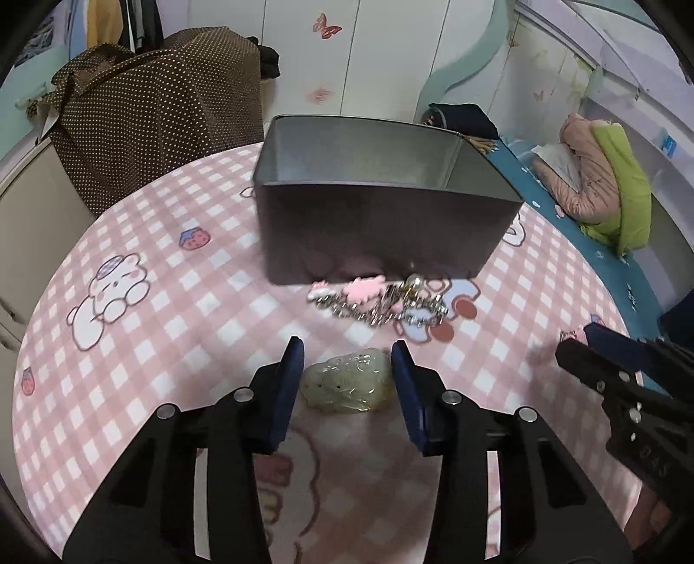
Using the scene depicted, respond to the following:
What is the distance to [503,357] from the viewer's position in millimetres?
136

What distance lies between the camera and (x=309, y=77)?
0.94m

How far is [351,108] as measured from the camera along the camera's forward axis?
1.09 metres

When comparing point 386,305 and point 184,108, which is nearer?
point 386,305

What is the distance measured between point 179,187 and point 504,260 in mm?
292

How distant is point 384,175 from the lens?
20.2 cm

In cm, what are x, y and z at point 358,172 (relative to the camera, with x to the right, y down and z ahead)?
(0.8, -8.4, 19.7)

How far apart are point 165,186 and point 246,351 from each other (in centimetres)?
19.5

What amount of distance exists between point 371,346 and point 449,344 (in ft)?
0.15

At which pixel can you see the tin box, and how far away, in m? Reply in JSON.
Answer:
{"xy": [373, 234], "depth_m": 0.129}

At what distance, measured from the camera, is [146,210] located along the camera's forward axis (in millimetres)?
181

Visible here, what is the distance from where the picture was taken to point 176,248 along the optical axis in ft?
0.52

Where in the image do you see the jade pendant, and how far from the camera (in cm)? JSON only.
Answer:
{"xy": [347, 387], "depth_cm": 11.2}

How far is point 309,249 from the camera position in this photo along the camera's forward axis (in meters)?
0.13

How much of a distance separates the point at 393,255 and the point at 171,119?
54.2 cm

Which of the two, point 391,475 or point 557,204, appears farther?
point 557,204

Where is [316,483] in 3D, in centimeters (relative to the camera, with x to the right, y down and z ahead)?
(-1.3, 8.7, 8.9)

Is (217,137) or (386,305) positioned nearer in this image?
(386,305)

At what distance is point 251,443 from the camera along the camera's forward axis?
0.201 feet
